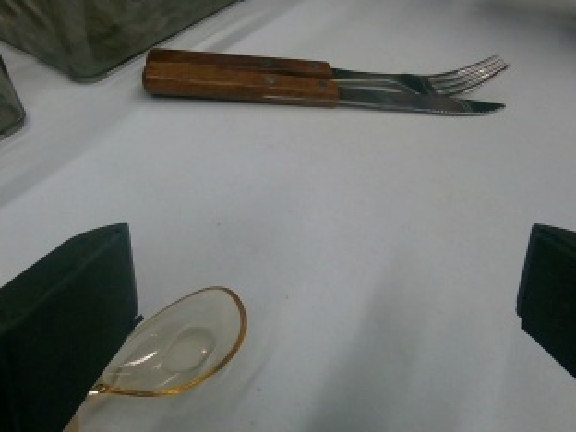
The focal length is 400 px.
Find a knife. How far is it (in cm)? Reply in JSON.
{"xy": [191, 80], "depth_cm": 19.5}
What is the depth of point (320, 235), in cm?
16.3
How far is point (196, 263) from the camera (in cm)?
14.7
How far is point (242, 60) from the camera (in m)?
0.214
